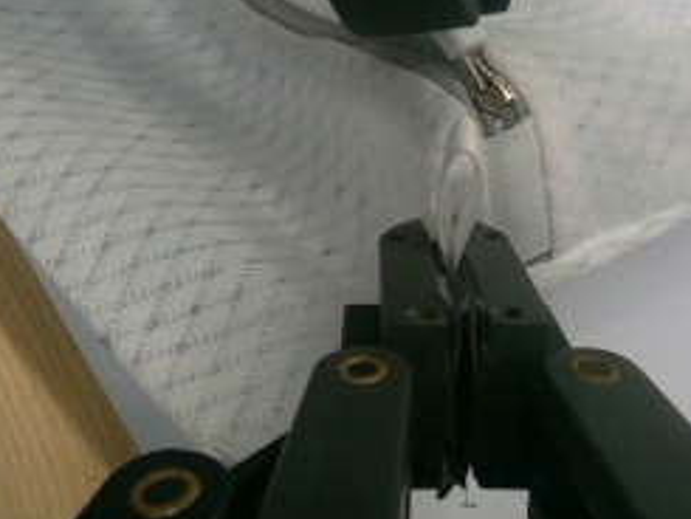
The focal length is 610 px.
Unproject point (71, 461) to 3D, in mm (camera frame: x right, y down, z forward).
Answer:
(-54, 40, 126)

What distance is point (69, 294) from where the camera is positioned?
0.11 m

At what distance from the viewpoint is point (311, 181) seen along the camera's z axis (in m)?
0.14

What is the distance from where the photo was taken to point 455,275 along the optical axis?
0.298 ft

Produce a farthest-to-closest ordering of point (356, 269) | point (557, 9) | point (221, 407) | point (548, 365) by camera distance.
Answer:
point (557, 9) → point (356, 269) → point (221, 407) → point (548, 365)

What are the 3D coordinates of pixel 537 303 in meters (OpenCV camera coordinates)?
(0.025, 0.006, 0.078)

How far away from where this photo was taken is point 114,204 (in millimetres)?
118

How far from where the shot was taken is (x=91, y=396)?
12.8 centimetres

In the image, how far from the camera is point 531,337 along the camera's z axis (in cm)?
7.4

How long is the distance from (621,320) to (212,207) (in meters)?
0.10

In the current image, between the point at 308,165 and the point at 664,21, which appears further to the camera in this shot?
the point at 664,21

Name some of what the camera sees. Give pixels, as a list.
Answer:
- zipper slider (494,91)

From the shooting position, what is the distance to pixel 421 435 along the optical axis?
0.246 ft

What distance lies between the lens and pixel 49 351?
0.13 metres

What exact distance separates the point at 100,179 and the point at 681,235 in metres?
0.15

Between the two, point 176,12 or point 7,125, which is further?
point 176,12

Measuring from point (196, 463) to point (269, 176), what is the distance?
9.1cm

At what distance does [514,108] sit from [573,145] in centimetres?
2.0
